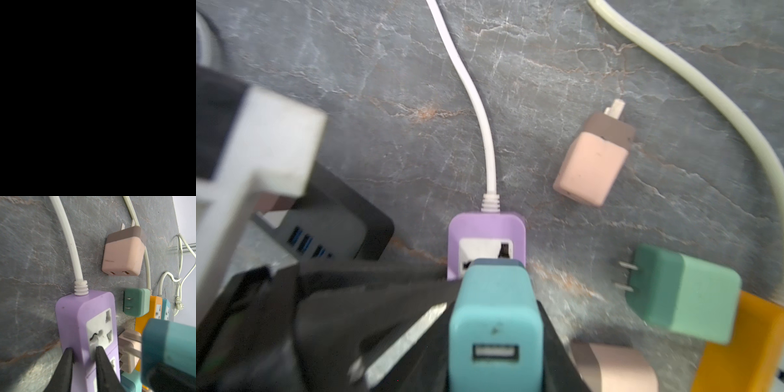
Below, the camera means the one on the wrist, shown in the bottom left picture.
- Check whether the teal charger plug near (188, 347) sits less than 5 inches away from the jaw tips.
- yep
